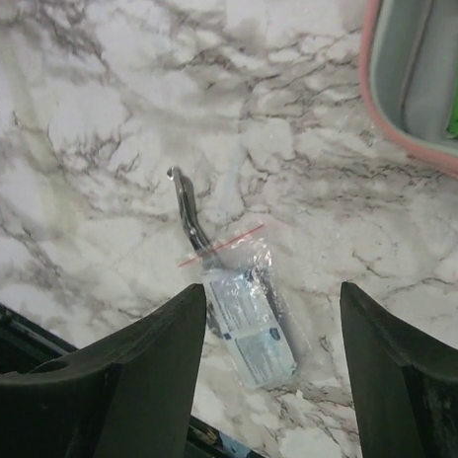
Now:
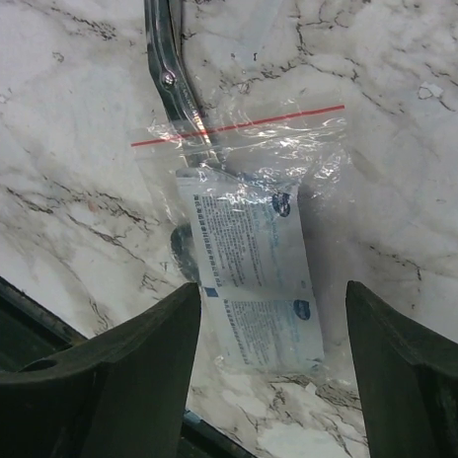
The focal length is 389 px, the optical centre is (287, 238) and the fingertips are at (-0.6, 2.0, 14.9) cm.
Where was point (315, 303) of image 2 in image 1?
[280, 328]
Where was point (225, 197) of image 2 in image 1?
[223, 280]
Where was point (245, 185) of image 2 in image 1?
[231, 271]
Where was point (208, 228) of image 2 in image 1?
[218, 298]
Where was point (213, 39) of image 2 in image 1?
[209, 210]
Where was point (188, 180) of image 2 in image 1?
[206, 276]
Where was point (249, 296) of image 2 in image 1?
[246, 333]
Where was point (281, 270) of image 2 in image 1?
[258, 312]
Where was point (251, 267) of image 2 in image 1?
[243, 314]
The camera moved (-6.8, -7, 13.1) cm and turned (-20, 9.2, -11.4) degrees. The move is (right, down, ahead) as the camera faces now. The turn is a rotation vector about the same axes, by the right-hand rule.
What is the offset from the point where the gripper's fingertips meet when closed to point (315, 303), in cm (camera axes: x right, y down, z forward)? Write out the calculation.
Same point in image 1: (280, 328)
Lens distortion: small
With the camera's turn undone = (280, 328) rotated by (20, -9.2, 11.4) degrees = (213, 182)
Disparity in y = 182 - 303 = -121 px
Pixels from centre = 182 - 238 = -56 px
Depth = (focal length × move down - pixels from centre × move ahead) / disparity = (389 × (-7) - (-56) × 13.1) / (-121) = (-2723 - (-733.6)) / (-121) = -1989.4 / (-121) = 16.4 cm
Right of the camera = (x - centre x) × depth / focal length = (315 - 287) × 16.4 / 389 = 1.2 cm
Down from the camera = (y - centre y) × depth / focal length = (303 - 238) × 16.4 / 389 = 2.7 cm
From the fingertips = (right, down, depth) - fingertips = (1.2, 2.7, 16.4) - (-0.6, 2.0, 14.9) = (1.8, 0.7, 1.5) cm
Between the fingers? maybe
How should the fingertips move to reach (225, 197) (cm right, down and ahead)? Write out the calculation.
Same point in image 1: (223, 280)
Lens distortion: small
With the camera's turn undone = (223, 280) rotated by (20, -9.2, 11.4) degrees = (160, 120)
Disparity in y = 120 - 197 = -77 px
Pixels from centre = 120 - 238 = -118 px
Depth = (focal length × move down - pixels from centre × move ahead) / disparity = (389 × (-7) - (-118) × 13.1) / (-77) = (-2723 - (-1545.8)) / (-77) = -1177.2 / (-77) = 15.3 cm
Right of the camera = (x - centre x) × depth / focal length = (225 - 287) × 15.3 / 389 = -2.4 cm
Down from the camera = (y - centre y) × depth / focal length = (197 - 238) × 15.3 / 389 = -1.6 cm
From the fingertips = (right, down, depth) - fingertips = (-2.4, -1.6, 15.3) - (-0.6, 2.0, 14.9) = (-1.8, -3.6, 0.4) cm
Between the fingers? no
